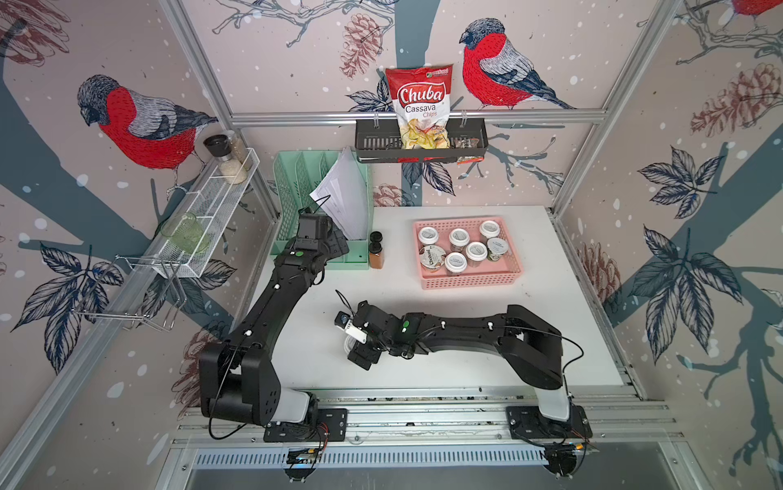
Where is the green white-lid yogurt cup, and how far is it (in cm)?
(497, 246), 103.4 cm
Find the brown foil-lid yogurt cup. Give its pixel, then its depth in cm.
(432, 257), 101.7 cm
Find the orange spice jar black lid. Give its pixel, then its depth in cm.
(376, 255), 100.0 cm
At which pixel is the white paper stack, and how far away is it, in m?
(342, 191), 0.972 m
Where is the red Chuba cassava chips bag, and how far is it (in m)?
(422, 126), 0.870 m
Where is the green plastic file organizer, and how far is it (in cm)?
(297, 174), 102.7 cm
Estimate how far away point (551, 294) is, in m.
0.990
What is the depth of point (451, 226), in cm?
111.5
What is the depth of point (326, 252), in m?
0.720
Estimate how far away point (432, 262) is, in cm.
100.3
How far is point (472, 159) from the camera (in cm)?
90.1
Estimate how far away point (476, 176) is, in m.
1.183
